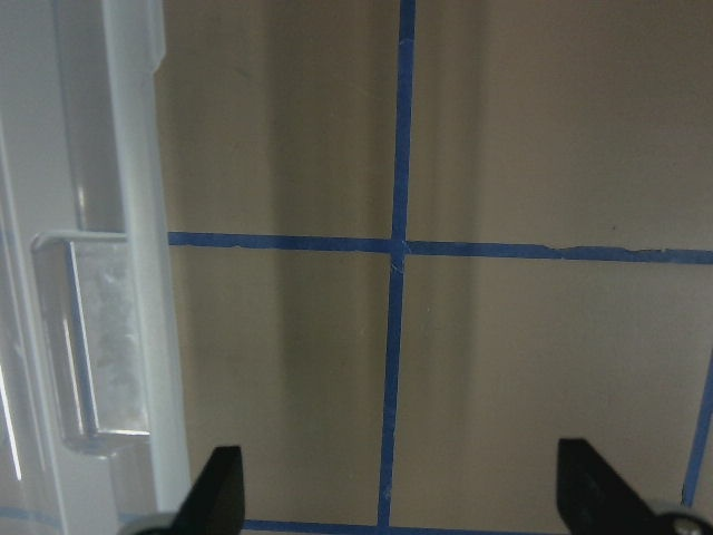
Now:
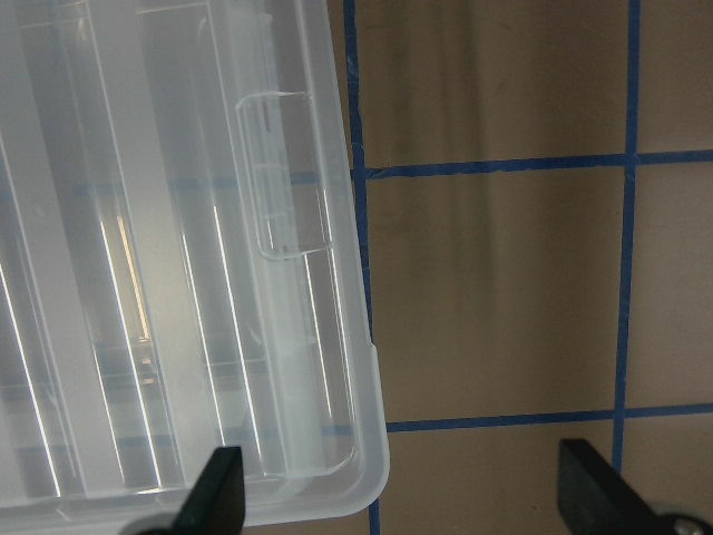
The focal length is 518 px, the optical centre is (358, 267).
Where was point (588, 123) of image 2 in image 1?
[346, 199]
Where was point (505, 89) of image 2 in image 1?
[242, 150]
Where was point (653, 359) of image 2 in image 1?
[423, 476]
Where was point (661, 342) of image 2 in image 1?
[432, 459]
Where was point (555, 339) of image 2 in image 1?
[306, 443]
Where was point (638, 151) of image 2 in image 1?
[408, 237]
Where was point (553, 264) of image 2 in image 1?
[303, 359]
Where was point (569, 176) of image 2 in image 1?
[322, 260]
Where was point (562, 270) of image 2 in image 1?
[314, 367]
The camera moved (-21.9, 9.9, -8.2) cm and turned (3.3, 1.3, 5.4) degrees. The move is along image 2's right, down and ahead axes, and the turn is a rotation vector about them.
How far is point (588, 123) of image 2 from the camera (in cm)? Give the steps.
Match in image 1: (346, 199)
Lens distortion: small
Corrected for the turn = (346, 199) rotated by (-3.3, -1.3, -5.4) degrees = (329, 231)
Parallax in x = 329 − 588 = -259 px
Pixels from centre = 329 − 358 = -29 px
Depth = (focal length × move right − pixels from centre × move ahead) ÷ parallax = (518 × (-21.9) − (-29) × (-8.2)) ÷ (-259) = (-11344.2 − 237.8) ÷ (-259) = -11582 ÷ (-259) = 44.7 cm
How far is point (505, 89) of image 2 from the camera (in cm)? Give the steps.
Match in image 1: (242, 150)
Lens distortion: small
Corrected for the turn = (242, 150) rotated by (-3.3, -1.3, -5.4) degrees = (222, 192)
Parallax in x = 222 − 505 = -283 px
Pixels from centre = 222 − 358 = -136 px
Depth = (focal length × move right − pixels from centre × move ahead) ÷ parallax = (518 × (-21.9) − (-136) × (-8.2)) ÷ (-283) = (-11344.2 − 1115.2) ÷ (-283) = -12459.4 ÷ (-283) = 44.0 cm
